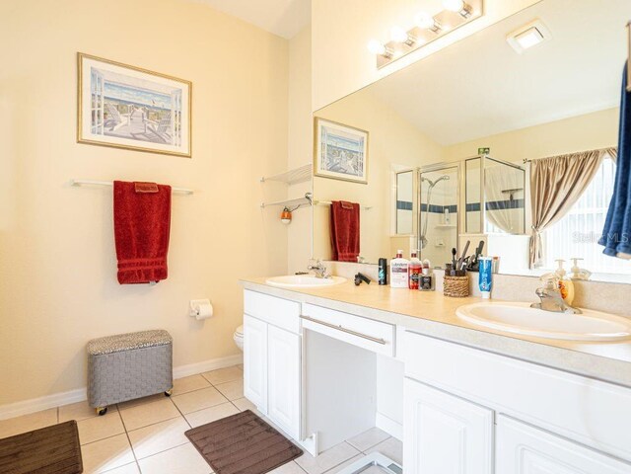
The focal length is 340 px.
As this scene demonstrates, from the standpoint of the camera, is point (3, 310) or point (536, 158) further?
point (3, 310)

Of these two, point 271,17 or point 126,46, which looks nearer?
point 126,46

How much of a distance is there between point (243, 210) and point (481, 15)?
2137 mm

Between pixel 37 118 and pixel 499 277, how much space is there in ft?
9.13

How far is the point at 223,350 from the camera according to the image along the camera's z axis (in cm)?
284

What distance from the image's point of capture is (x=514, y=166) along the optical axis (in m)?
1.40

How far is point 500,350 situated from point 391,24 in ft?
5.97

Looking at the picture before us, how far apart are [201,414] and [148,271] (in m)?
1.02

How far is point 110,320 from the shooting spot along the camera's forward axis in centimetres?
236

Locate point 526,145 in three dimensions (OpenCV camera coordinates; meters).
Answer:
(0.86, -0.37, 1.37)

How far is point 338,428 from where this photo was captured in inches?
70.3

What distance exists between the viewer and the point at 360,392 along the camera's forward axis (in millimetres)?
1877

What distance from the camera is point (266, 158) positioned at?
10.1 feet

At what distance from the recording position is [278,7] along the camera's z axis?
2.74m

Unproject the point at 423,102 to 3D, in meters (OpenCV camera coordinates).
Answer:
(0.58, -0.72, 1.80)

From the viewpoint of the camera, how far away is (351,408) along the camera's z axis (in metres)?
1.84

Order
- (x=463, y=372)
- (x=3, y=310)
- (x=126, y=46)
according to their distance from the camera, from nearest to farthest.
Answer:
(x=463, y=372)
(x=3, y=310)
(x=126, y=46)

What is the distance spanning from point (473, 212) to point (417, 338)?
29.0 inches

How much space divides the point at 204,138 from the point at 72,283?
142 cm

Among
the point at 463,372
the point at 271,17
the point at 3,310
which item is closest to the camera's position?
the point at 463,372

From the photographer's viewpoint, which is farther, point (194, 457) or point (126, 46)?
point (126, 46)

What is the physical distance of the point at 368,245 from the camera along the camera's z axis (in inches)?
82.7

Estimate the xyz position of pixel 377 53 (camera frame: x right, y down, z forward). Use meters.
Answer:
(0.37, -1.08, 1.99)
